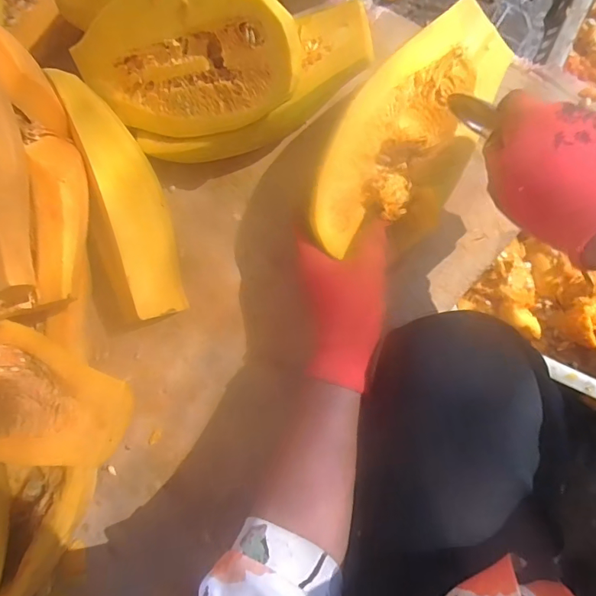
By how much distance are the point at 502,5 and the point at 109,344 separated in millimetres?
508

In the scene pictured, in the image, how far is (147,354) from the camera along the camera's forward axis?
1.516 ft

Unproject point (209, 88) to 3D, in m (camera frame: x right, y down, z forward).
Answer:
(-0.071, -0.169, 0.366)

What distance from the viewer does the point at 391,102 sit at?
0.366 meters

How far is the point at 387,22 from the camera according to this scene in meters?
0.433

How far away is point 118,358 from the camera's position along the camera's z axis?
1.525 feet

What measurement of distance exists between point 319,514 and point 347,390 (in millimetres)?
85

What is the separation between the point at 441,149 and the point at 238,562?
0.348 metres

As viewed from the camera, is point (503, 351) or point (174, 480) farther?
point (174, 480)

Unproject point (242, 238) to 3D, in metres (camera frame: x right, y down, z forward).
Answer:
(-0.055, -0.059, 0.451)

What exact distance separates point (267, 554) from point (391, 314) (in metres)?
0.216

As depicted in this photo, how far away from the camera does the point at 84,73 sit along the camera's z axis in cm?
41.8

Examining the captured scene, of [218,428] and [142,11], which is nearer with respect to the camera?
[142,11]

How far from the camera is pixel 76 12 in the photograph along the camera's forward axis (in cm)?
39.8

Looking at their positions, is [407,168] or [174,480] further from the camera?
[174,480]

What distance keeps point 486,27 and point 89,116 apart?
1.105 feet

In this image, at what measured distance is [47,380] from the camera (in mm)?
378

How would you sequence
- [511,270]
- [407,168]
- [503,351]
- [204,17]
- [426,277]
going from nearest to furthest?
[503,351] → [204,17] → [407,168] → [426,277] → [511,270]

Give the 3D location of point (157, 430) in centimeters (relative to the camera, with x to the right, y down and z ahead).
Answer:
(-14.3, 13.5, 46.2)

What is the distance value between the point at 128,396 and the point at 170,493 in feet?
0.495

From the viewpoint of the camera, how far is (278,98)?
1.117 ft

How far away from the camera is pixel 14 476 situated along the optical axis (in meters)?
0.461

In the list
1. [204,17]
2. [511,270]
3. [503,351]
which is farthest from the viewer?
[511,270]
